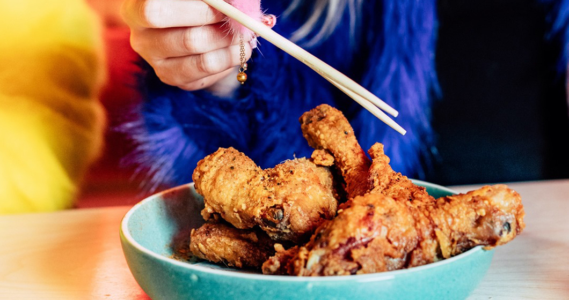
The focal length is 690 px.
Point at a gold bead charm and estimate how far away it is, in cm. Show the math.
Position in the image: (243, 62)
Opposite edges: (242, 35), (242, 83)
Size in the image = 83 − 35 = 48 px
Actual size ≈ 3.0 cm
Distance from the camera = focal length × actual size / size in the image = 690 × 3.0 / 48 = 43.1 cm
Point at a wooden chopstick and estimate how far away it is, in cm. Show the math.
Position in the image: (368, 106)
Opposite edges: (320, 74), (406, 133)
Size in the image = √((406 − 320)² + (133 − 74)²) = 104 px
Actual size ≈ 5.9 cm
Distance from the camera = focal length × actual size / size in the image = 690 × 5.9 / 104 = 39.1 cm
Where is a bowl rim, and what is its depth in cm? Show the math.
Position in the image: (281, 278)
Opposite edges: (122, 238), (486, 250)
Size in the image = √((486 − 122)² + (250 − 238)²) = 364 px
Actual size ≈ 16.1 cm
Distance from the camera = focal length × actual size / size in the image = 690 × 16.1 / 364 = 30.5 cm
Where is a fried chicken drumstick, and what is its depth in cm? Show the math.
Position in the image: (404, 233)
Opposite edges: (263, 264), (522, 208)
Size in the image = √((522 − 263)² + (264 − 208)²) = 265 px
Actual size ≈ 12.4 cm
Distance from the camera = focal length × actual size / size in the image = 690 × 12.4 / 265 = 32.3 cm
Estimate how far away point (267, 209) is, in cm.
36.6
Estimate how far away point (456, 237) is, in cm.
32.8
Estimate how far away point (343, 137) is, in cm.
42.9
